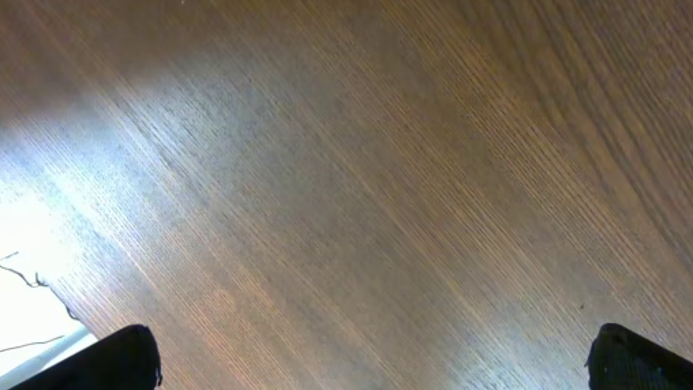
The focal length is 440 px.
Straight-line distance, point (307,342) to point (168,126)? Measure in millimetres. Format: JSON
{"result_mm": 170}
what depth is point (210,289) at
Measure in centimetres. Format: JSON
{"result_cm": 32}
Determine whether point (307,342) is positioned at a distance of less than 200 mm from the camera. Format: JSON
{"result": false}
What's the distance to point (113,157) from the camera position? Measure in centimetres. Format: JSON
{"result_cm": 31}
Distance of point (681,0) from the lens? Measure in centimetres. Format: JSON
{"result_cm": 18}
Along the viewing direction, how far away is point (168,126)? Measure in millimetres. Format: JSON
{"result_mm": 290}
